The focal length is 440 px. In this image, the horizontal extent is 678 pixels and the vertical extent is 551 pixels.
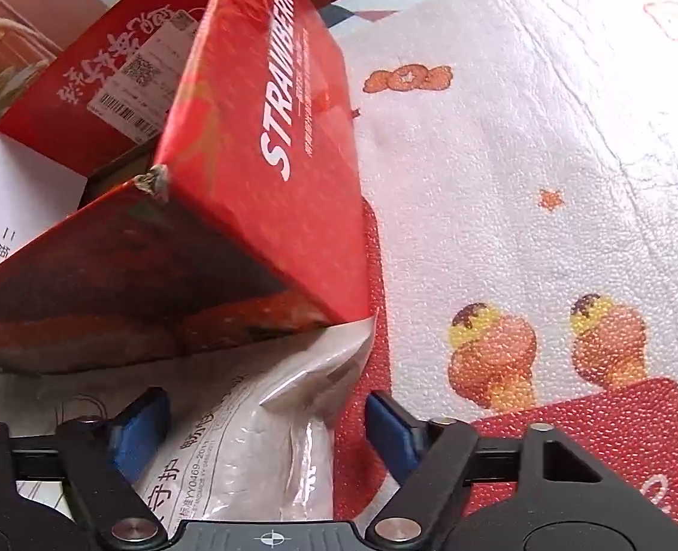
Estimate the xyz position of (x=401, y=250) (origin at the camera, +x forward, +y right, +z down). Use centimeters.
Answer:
(21.0, 3.0, -1.2)

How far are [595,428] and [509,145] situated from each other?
0.136 metres

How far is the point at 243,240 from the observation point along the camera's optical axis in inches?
4.63

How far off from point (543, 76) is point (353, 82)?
0.418ft

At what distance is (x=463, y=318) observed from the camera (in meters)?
0.181

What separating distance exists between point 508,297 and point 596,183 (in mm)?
69

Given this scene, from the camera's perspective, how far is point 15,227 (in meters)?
0.313

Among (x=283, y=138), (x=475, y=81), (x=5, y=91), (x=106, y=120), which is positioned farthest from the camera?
(x=5, y=91)

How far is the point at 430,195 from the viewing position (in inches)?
8.49

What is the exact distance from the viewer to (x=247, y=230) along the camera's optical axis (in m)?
0.119

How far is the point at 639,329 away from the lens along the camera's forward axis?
14.3 centimetres

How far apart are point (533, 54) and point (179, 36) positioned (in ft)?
0.766

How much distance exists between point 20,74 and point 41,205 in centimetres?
45.9

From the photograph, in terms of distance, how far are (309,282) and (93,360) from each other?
13.2 centimetres

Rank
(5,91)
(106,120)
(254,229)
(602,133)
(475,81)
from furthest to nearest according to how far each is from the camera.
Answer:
1. (5,91)
2. (106,120)
3. (475,81)
4. (602,133)
5. (254,229)

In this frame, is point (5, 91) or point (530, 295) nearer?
point (530, 295)

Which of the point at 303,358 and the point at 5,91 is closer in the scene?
the point at 303,358

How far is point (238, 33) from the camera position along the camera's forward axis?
0.144 m

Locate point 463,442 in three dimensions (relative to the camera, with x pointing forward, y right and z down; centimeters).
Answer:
(8.7, 2.7, 3.4)

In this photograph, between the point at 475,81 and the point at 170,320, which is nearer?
the point at 170,320

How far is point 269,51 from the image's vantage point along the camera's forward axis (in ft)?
0.543

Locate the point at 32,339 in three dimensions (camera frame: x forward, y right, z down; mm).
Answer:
(176, -145, 30)

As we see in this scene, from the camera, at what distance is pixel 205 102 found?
4.46 inches
